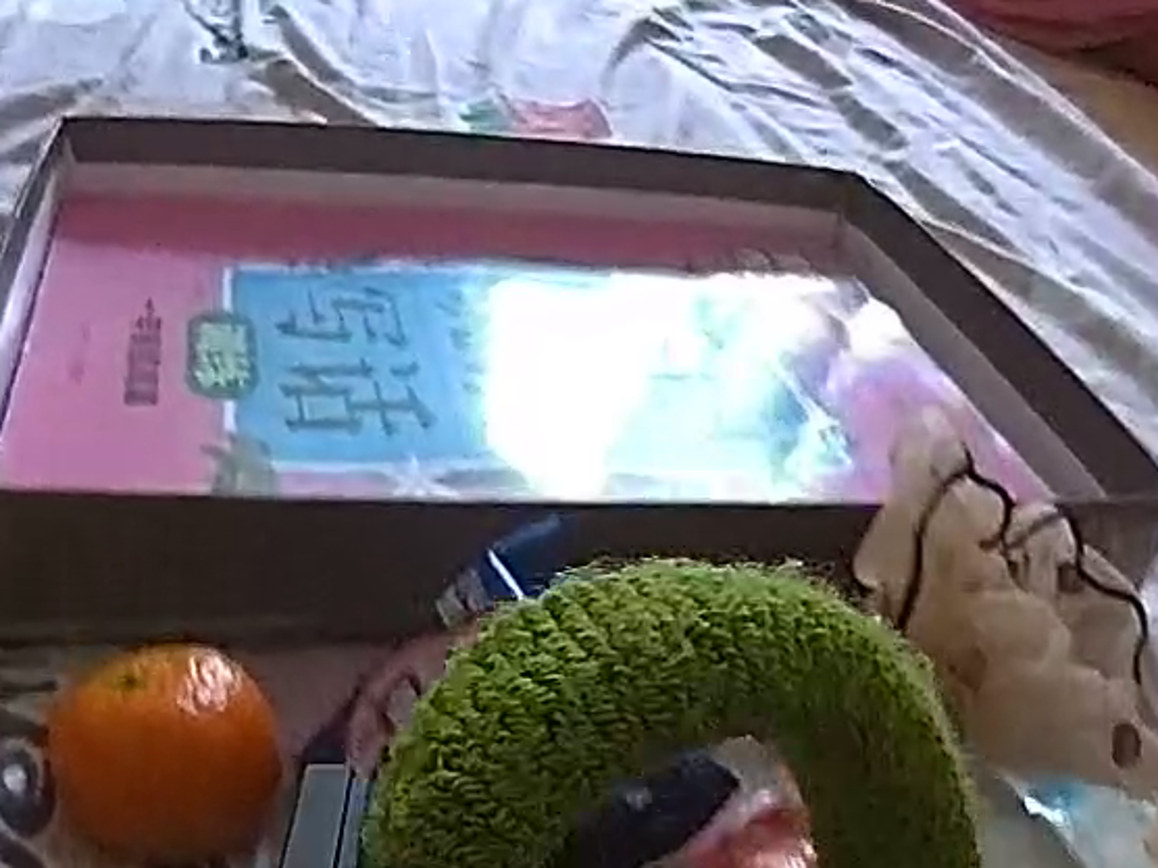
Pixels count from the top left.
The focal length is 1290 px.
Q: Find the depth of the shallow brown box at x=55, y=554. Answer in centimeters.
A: Close to 25.1cm.
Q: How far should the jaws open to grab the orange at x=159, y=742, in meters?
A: Roughly 0.039m.
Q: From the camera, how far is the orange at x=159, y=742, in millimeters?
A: Looks like 206mm.
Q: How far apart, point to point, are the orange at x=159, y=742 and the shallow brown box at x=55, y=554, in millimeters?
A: Roughly 62mm.
